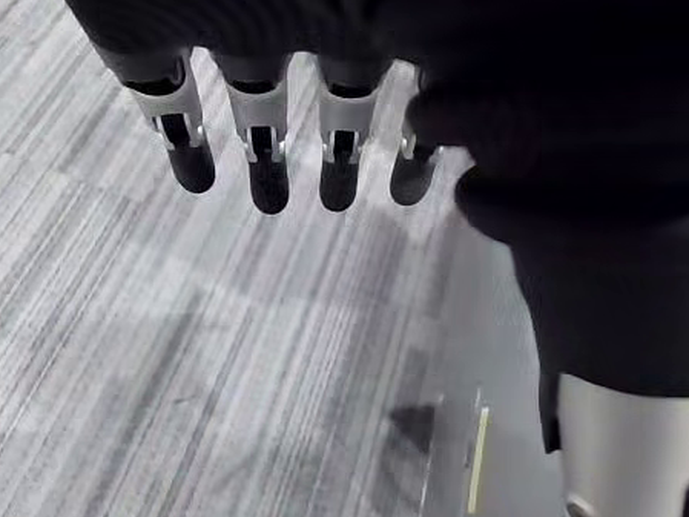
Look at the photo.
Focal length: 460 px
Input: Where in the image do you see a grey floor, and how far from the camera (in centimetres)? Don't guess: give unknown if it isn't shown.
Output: (39, 313), 52.3 cm
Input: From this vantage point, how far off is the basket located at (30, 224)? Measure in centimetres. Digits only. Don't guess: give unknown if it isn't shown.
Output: unknown
